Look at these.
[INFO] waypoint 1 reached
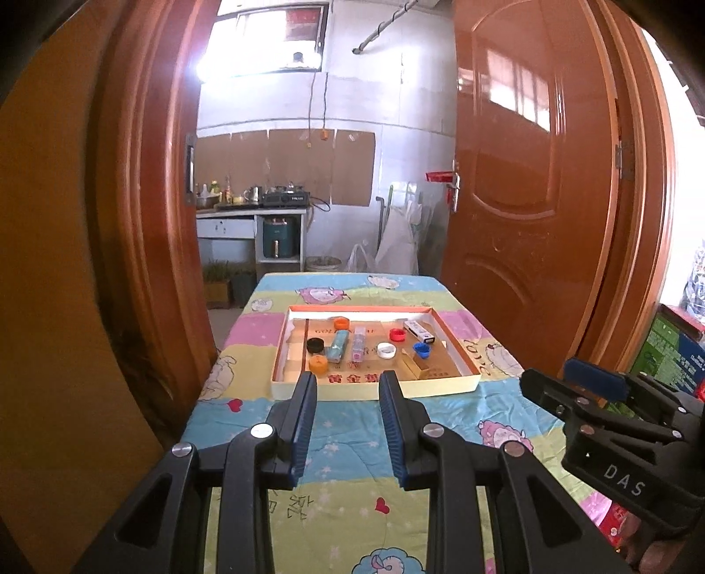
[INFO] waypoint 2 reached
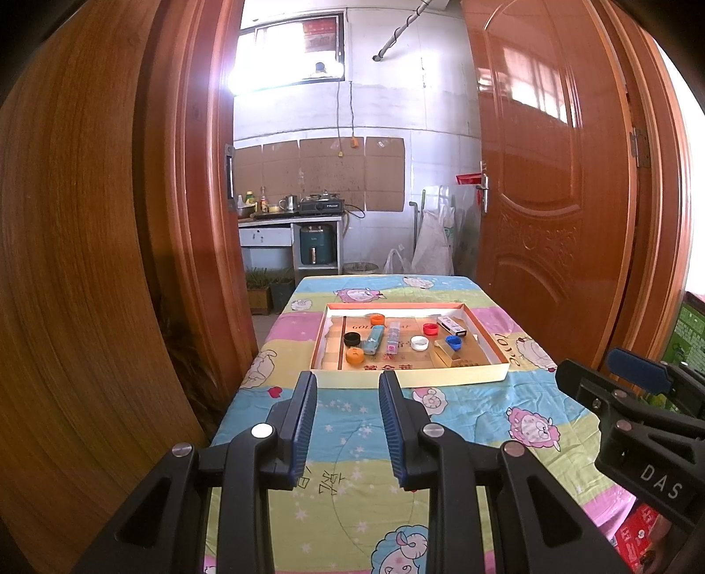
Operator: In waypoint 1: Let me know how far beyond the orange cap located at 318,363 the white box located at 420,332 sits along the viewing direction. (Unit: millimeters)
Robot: About 94 mm.
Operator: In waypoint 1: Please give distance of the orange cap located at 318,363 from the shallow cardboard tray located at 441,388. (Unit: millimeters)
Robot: Estimated: 185 mm.
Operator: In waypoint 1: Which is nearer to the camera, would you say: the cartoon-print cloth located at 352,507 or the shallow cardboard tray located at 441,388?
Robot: The cartoon-print cloth is closer to the camera.
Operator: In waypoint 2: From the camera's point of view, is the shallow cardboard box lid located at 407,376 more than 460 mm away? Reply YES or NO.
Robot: NO
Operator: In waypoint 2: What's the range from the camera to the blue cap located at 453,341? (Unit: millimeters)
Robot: Approximately 459 mm.
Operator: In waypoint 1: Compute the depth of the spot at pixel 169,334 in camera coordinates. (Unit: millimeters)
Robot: It's 281 mm away.
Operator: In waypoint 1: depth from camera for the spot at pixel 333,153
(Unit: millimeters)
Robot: 1986 mm, roughly.
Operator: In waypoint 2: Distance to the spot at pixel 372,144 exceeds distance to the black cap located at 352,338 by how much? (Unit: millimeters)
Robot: The spot at pixel 372,144 is farther by 1513 mm.
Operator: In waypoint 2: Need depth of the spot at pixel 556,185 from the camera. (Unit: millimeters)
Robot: The spot at pixel 556,185 sits about 580 mm away.
